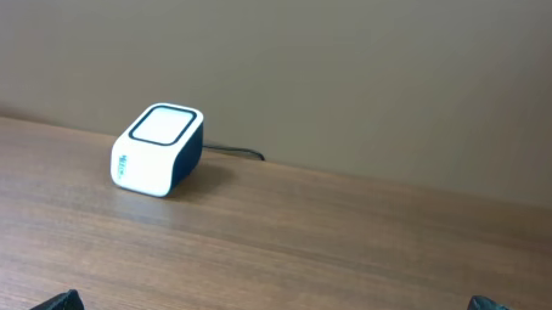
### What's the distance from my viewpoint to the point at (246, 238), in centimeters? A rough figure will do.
44cm.

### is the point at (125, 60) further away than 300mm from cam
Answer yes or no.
Yes.

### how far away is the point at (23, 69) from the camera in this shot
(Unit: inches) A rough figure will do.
27in.

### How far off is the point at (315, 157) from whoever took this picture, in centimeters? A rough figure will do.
64cm.

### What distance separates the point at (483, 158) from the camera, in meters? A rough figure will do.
0.59m.

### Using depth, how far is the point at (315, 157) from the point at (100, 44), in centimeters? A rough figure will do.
39cm.

